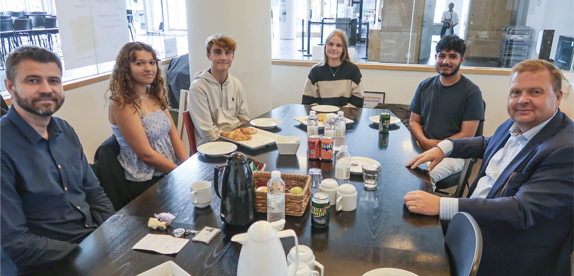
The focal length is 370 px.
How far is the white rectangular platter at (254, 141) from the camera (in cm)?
229.9
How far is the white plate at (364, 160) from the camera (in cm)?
194.4
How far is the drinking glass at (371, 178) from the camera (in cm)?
168.3
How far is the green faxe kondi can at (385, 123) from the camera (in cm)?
252.3
